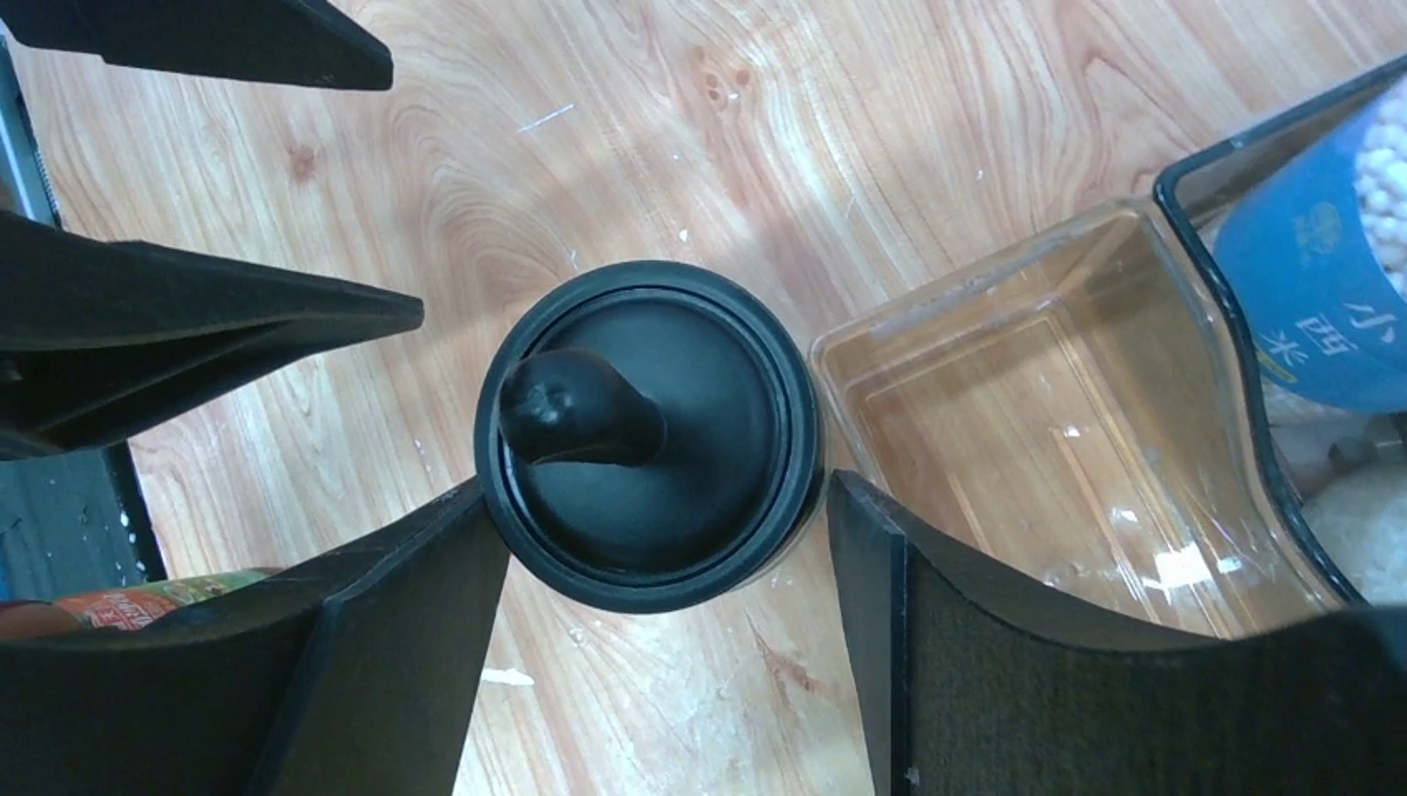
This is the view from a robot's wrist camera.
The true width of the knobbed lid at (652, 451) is 6.0cm.
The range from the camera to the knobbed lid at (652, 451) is 11.8cm.
